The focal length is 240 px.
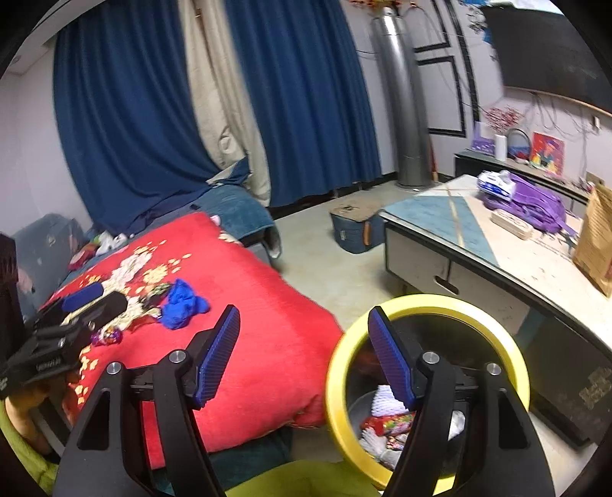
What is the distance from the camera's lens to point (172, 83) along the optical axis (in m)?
1.209

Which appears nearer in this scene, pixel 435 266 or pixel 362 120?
pixel 435 266

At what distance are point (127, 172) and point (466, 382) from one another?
1931 mm

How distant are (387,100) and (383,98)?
0.173 ft

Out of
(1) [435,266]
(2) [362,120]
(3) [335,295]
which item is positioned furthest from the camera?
(2) [362,120]

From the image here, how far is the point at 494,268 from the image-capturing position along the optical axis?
0.438 m

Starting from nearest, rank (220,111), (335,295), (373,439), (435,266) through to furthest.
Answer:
(373,439), (435,266), (335,295), (220,111)

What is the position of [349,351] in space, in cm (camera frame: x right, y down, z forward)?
(5.2, 11.4, 24.6)

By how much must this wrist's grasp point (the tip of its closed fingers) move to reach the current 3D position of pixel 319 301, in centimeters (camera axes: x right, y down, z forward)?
(7.3, 20.7, 98.7)

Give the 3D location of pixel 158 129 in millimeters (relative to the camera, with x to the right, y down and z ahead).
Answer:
(-1095, -912, 1339)

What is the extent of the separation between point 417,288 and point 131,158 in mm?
1970

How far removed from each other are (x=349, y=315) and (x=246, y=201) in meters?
0.743

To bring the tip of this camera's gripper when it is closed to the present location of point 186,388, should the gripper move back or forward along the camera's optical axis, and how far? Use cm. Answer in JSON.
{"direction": "back", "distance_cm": 6.7}

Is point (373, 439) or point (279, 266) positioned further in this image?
point (279, 266)

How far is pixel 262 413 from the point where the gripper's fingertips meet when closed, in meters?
0.151

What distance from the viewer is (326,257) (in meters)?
1.417

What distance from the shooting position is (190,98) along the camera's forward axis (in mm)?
1277

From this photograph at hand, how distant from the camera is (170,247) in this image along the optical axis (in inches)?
21.14

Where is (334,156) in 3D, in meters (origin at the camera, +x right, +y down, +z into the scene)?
(0.273, -0.851, 1.984)

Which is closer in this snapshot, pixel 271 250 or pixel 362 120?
pixel 271 250

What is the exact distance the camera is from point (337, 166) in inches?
80.25

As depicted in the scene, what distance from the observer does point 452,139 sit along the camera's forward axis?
1.731 m

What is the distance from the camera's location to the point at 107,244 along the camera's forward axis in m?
1.099

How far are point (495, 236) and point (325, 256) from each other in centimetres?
100.6

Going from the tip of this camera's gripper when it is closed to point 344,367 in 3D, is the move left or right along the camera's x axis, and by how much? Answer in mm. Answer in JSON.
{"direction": "right", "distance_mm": 42}

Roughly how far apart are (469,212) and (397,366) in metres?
0.832

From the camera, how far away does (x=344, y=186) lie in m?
2.166
